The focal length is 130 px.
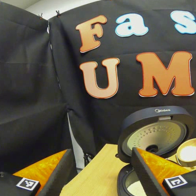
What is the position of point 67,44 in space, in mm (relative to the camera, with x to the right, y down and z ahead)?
(-271, -543, 1005)

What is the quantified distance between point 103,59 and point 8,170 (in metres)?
1.039

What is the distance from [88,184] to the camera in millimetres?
417

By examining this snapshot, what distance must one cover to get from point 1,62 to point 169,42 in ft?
3.381

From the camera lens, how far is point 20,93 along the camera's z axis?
2.185 feet

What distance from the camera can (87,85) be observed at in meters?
0.969

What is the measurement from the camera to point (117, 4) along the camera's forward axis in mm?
735

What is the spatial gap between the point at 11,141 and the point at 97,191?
0.528 meters

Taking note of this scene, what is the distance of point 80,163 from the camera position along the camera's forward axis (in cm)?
118.4

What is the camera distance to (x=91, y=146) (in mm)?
1138

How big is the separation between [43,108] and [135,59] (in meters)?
0.737

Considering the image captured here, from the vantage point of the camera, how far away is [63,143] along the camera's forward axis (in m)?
0.977

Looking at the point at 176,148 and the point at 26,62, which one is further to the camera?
the point at 26,62

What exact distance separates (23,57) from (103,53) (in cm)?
57.2

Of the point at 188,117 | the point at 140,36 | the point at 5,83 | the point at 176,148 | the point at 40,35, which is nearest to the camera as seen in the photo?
the point at 188,117

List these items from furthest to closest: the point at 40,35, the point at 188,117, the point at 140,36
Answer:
the point at 40,35
the point at 140,36
the point at 188,117

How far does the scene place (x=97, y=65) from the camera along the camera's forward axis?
0.899m

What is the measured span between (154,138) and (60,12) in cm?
142.5

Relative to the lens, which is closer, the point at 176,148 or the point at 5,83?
the point at 176,148

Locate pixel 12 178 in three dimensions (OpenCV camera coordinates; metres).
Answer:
(-0.065, 0.069, 0.058)

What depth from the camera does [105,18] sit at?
807 millimetres

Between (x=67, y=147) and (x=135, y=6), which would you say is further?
(x=67, y=147)

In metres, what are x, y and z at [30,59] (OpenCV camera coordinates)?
(-0.481, -0.311, 0.767)
